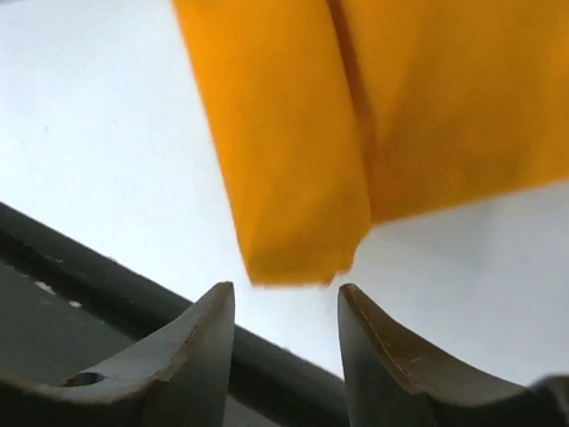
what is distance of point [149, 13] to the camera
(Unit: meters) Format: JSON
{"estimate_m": 0.196}
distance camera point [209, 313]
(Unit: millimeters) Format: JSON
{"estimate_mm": 113}
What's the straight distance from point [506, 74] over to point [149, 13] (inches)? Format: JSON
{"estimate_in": 5.5}
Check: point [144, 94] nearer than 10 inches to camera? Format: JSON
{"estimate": true}
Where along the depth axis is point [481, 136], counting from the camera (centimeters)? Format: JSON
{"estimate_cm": 13.8}
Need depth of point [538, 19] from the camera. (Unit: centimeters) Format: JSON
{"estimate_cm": 12.7}
